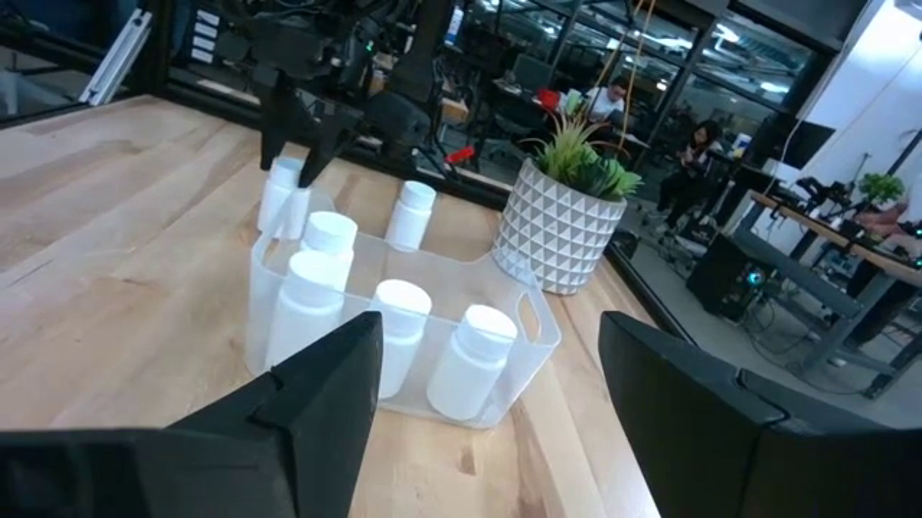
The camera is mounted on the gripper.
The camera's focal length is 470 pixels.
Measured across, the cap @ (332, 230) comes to 30 mm.
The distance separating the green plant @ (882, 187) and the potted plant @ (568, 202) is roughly 3175 mm.
